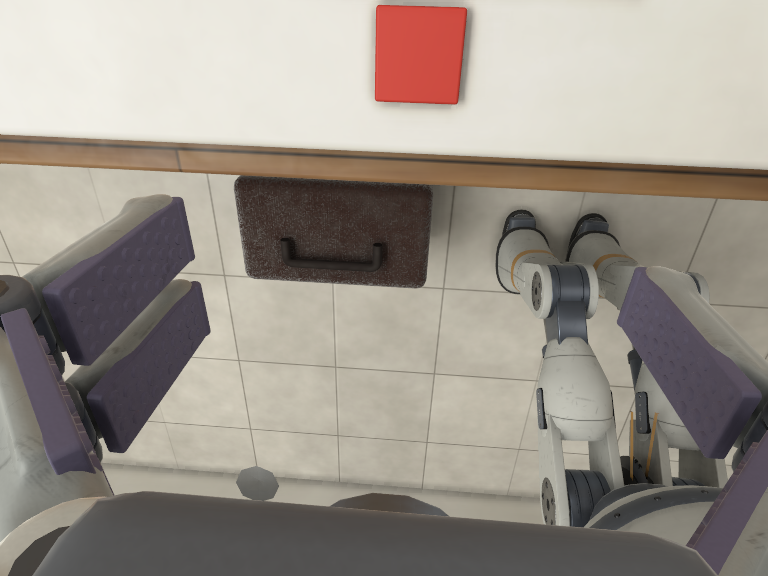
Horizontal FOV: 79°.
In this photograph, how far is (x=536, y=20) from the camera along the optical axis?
0.940 ft

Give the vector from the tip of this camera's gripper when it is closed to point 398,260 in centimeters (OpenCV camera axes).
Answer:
(2.2, -5.3, 79.6)

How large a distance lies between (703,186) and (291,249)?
27.93 inches

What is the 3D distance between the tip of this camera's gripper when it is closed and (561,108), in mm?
241

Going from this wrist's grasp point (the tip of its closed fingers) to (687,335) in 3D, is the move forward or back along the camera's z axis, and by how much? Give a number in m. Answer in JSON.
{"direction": "back", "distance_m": 0.032}

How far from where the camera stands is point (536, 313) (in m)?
0.801

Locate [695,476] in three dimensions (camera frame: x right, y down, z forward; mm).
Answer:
(473, 286, 712)

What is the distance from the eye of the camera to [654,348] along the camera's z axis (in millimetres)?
113

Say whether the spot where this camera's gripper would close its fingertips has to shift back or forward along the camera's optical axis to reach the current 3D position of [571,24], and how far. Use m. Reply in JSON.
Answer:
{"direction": "forward", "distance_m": 0.154}

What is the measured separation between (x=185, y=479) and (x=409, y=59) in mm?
1784

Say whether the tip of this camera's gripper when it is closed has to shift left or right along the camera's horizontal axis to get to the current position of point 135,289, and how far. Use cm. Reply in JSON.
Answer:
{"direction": "left", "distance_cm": 6.2}

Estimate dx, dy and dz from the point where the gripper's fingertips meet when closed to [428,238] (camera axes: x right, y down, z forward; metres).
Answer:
(0.080, -0.094, 0.778)

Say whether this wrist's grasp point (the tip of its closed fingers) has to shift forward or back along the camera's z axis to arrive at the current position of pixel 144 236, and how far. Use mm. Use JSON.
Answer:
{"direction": "back", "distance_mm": 25}

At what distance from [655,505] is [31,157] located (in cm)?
68.1

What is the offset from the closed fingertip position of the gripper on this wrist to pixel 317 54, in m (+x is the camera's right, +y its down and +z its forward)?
(-0.050, -0.150, 0.172)

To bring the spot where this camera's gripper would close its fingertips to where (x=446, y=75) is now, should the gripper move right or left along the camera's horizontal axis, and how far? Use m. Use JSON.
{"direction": "right", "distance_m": 0.033}

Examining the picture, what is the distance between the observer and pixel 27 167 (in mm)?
1164

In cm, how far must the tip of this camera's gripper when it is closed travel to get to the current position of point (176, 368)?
6.7

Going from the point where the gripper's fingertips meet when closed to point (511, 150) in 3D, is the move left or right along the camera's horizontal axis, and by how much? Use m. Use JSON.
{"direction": "right", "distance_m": 0.082}

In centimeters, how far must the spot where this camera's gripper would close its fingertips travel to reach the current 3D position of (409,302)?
115.5
